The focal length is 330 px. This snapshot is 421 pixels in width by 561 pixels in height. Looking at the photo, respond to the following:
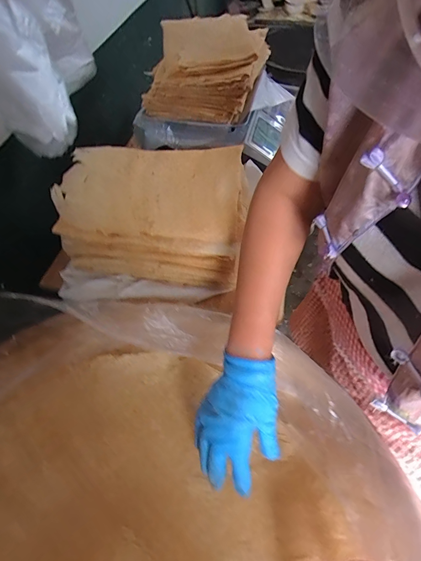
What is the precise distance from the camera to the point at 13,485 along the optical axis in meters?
0.45

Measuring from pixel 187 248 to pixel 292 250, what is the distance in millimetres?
176

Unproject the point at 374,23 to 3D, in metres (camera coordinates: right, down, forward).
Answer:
(0.105, -0.165, 0.210)

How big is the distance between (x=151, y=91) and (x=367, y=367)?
0.64 meters

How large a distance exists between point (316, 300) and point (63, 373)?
0.50m

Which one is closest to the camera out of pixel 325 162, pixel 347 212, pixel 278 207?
pixel 347 212

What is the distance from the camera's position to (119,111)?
93.0cm

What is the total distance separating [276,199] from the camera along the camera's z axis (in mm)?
376

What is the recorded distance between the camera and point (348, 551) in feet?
1.25

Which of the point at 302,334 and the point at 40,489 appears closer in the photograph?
the point at 40,489

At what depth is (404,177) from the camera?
0.728 feet

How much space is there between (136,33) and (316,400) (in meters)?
1.09

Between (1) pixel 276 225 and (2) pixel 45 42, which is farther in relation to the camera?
(2) pixel 45 42

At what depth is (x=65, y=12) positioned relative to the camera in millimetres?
537

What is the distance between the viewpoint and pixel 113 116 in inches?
35.30

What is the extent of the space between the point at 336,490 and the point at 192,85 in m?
0.72

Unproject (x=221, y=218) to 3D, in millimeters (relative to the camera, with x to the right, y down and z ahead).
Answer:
(17, -94, 498)

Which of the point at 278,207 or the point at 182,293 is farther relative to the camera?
the point at 182,293

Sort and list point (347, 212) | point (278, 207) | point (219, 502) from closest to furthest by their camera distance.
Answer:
1. point (347, 212)
2. point (278, 207)
3. point (219, 502)

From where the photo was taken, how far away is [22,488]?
446 mm

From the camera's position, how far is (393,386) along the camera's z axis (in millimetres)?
250

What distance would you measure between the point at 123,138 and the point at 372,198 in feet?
3.00

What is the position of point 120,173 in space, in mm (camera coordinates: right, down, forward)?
(-149, -178, 542)
